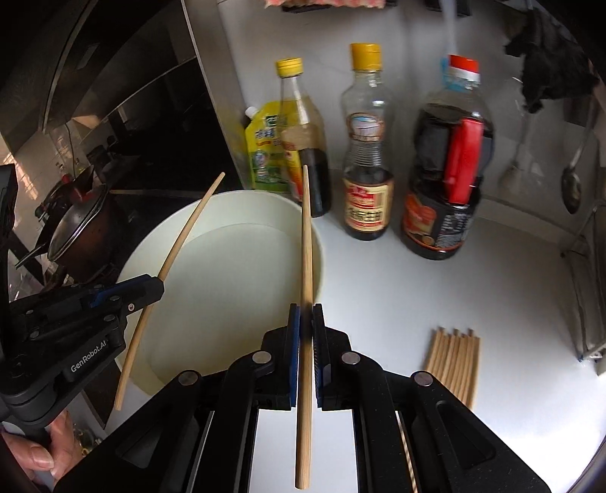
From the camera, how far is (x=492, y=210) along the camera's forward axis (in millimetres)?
307

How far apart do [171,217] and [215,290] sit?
0.468ft

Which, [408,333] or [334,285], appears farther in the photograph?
[334,285]

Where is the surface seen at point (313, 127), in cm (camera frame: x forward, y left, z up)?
(26.5, -1.1, 16.8)

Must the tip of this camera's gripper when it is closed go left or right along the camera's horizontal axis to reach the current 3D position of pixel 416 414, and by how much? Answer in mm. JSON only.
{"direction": "right", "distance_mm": 33}

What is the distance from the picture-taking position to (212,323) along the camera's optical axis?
10.15 inches

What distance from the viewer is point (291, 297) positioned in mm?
267

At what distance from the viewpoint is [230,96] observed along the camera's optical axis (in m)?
0.32

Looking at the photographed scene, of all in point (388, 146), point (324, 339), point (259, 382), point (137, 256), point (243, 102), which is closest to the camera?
point (259, 382)

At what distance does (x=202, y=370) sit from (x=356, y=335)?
18.0 cm

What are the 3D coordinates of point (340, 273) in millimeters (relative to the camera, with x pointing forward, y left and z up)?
(307, -47, -20)

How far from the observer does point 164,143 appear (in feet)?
1.31

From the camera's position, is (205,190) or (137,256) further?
(205,190)

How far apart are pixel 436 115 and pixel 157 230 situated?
1.305 feet

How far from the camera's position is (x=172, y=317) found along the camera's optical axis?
26.9 cm

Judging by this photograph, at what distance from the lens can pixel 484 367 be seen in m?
0.19

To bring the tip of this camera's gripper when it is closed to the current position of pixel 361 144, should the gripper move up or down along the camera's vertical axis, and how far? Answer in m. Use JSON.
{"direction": "up", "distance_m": 0.159}

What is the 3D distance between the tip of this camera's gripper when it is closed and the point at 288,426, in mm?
155

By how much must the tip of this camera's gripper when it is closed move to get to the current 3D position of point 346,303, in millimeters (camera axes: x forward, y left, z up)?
(149, -50, -19)

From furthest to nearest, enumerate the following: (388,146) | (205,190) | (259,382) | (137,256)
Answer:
(205,190) > (137,256) > (388,146) > (259,382)

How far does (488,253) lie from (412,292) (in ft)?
0.52

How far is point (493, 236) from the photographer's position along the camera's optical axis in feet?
0.98

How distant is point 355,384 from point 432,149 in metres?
0.24

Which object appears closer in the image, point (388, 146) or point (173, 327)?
point (388, 146)

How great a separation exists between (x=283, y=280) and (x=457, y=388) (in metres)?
0.25

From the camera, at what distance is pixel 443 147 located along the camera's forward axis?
190mm

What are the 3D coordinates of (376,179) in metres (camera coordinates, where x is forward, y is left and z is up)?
(0.252, -0.084, 0.093)
